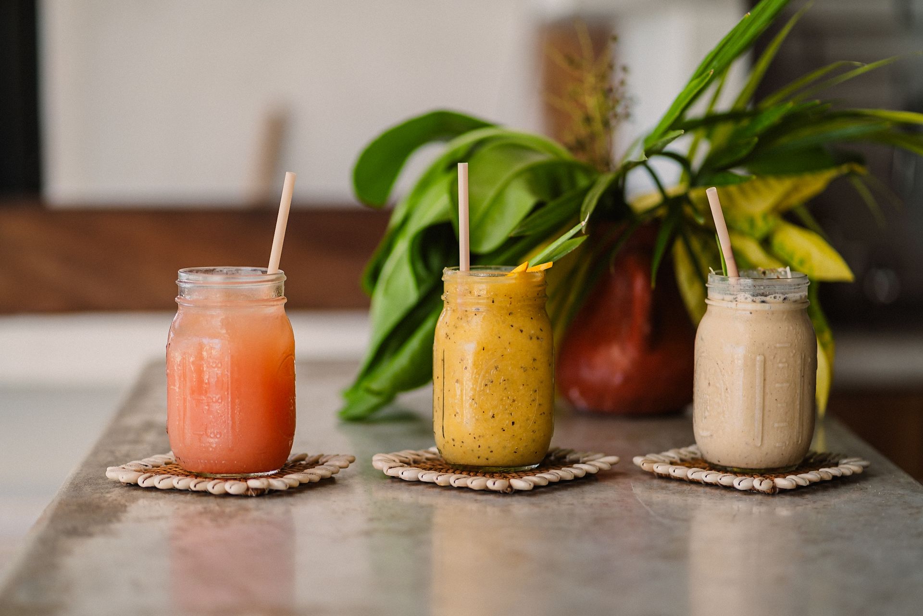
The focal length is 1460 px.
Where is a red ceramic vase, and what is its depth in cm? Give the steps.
Position in the image: (630, 340)
Edge pixels: (616, 412), (651, 225)
Span in the image = √((651 − 616)² + (412 − 225)²) = 190 px
Physical span ≈ 15.1 cm
Depth = focal length × physical span / span in the image = 1460 × 15.1 / 190 = 116.0 cm
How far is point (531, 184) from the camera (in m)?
1.122
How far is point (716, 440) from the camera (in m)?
0.960
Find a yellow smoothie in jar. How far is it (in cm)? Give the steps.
Position in the image: (494, 370)
Edge pixels: (492, 267), (494, 468)
Span in the image = √((494 − 492)² + (468 − 267)²) = 201 px
Physical span ≈ 13.1 cm
Depth = focal length × physical span / span in the image = 1460 × 13.1 / 201 = 95.2 cm
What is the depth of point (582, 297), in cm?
117.1
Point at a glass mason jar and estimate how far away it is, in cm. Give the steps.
Position in the image: (230, 372)
Edge pixels: (230, 267), (233, 476)
Span in the image = √((233 − 230)² + (476 − 267)²) = 209 px
Physical span ≈ 13.3 cm
Depth = focal length × physical span / span in the image = 1460 × 13.3 / 209 = 92.9 cm
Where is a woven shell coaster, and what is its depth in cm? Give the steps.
Position in the image: (492, 480)
Edge pixels: (376, 467), (617, 462)
Span in the image = √((617 − 376)² + (467 − 462)²) = 241 px
Physical span ≈ 15.8 cm
Depth = focal length × physical span / span in the image = 1460 × 15.8 / 241 = 95.7 cm
